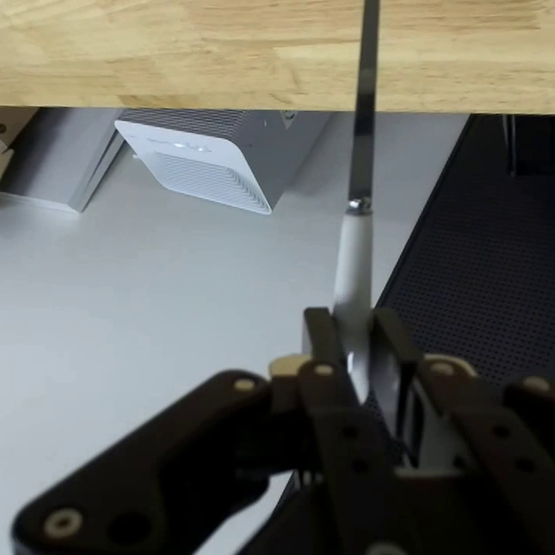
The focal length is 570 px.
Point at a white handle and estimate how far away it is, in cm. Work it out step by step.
Pixel: (353, 274)
Opposite edges: (333, 306), (371, 307)
Span in pixels = sqrt((371 - 333)^2 + (307 - 306)^2) = 38 px
True span ≈ 1.0 cm
Distance from the camera = focal length * true span / span in pixels = 570 * 1.0 / 38 = 15.0 cm
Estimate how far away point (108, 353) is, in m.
1.324
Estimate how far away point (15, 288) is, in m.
1.645
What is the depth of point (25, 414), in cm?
135.3
